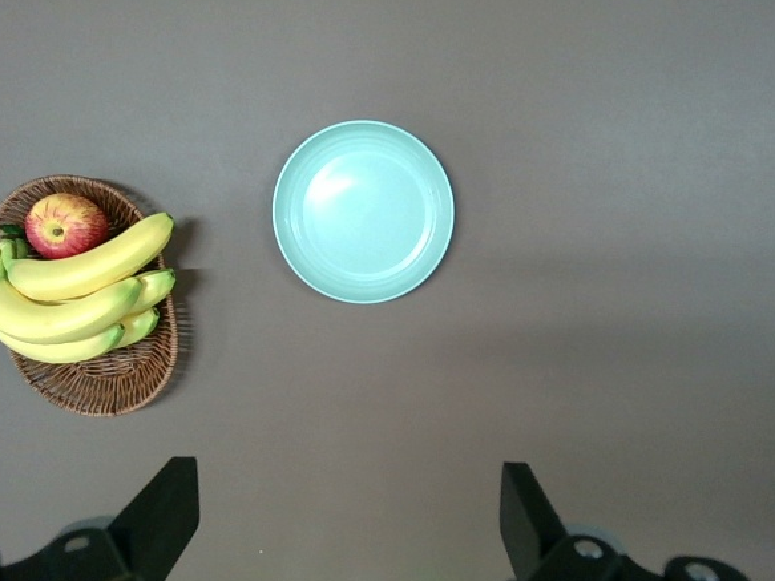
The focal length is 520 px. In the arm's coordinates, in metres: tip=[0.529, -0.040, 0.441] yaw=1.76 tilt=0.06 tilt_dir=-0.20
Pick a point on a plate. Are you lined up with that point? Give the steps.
Plate: pixel (362, 201)
Spot straight below the gripper: (382, 299)
Gap right in the picture ≈ -0.021 m
Gap up in the picture ≈ 0.109 m
Picture right, in the arm's axes = (cos(yaw), sin(yaw)) = (cos(1.76), sin(1.76)) = (-0.188, 0.982)
Picture up, in the arm's axes = (-sin(yaw), cos(yaw)) = (-0.982, -0.188)
Move = gap right × picture right + gap up × picture up = -0.021 × (-0.188, 0.982) + 0.109 × (-0.982, -0.188) = (-0.103, -0.041) m
New position = tip + move = (0.529, -0.040) + (-0.103, -0.041) = (0.426, -0.081) m
Distance to move = √((-0.103)² + (-0.041)²) = 0.111 m
Lined up (within 0.02 m)? 0.111 ≥ 0.02, so no
